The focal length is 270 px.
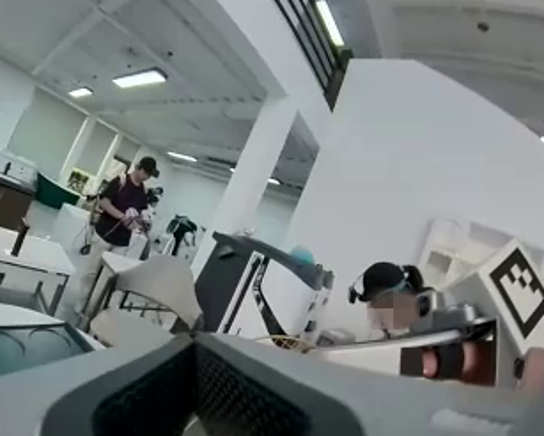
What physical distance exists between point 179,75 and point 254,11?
1.571 metres

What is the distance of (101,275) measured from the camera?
176.9 centimetres

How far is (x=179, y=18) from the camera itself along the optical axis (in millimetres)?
1954

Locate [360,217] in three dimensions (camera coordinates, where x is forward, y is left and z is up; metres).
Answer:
(2.795, -0.904, 0.005)

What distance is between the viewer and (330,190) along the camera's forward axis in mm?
2998

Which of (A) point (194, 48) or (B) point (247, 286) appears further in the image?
(A) point (194, 48)

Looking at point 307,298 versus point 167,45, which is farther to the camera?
point 167,45

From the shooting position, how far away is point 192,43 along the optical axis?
230.5cm

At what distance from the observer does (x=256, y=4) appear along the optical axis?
1.705 m

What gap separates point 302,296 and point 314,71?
8.667 feet

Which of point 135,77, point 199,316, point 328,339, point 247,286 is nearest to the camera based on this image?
point 199,316

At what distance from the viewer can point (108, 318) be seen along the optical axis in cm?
107.1

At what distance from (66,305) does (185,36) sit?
2895 millimetres

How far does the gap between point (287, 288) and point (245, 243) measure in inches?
13.90

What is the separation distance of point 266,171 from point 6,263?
6.701ft

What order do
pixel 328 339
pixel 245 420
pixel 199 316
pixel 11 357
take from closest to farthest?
pixel 245 420 < pixel 11 357 < pixel 199 316 < pixel 328 339

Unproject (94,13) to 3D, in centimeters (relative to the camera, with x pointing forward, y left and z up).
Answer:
(181.3, 161.1, 205.6)

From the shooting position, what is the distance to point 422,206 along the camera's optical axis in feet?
8.472

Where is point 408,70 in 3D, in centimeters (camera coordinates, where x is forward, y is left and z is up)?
(303.7, -175.8, 175.2)

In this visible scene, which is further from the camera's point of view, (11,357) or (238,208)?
(238,208)

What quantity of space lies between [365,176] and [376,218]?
1.565ft

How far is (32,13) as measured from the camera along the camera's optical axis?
192.4 cm

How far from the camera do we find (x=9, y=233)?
3.537ft
